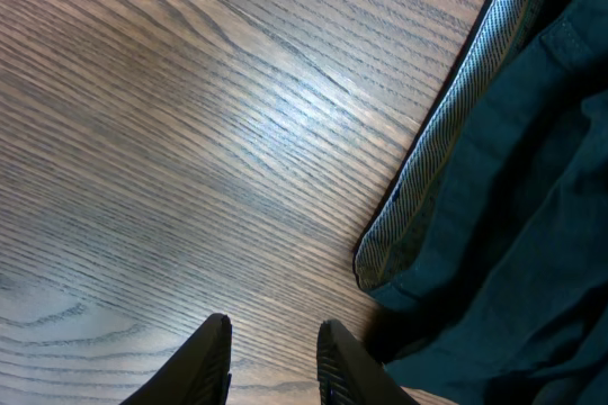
1. How far would the fingers have to move in a straight line to touch the dark fabric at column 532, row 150?
[A] 186 mm [B] 96 mm [C] 50 mm [D] 26 mm
[A] 186 mm
